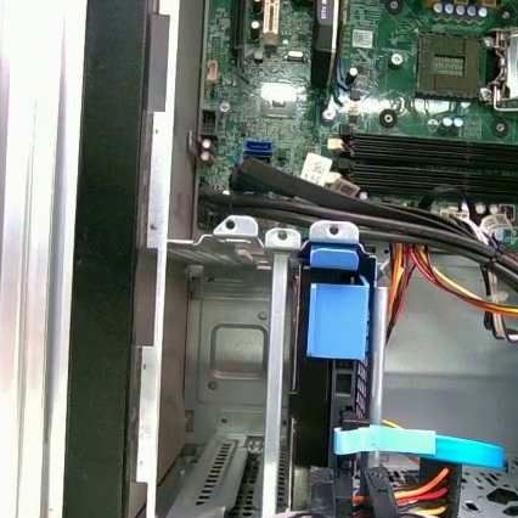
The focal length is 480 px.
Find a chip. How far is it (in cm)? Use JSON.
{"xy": [449, 60], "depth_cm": 31.5}
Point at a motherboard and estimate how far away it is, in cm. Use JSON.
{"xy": [354, 94], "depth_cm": 31.1}
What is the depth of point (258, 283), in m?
0.323
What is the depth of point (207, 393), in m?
0.321
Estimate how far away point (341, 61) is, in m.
0.307
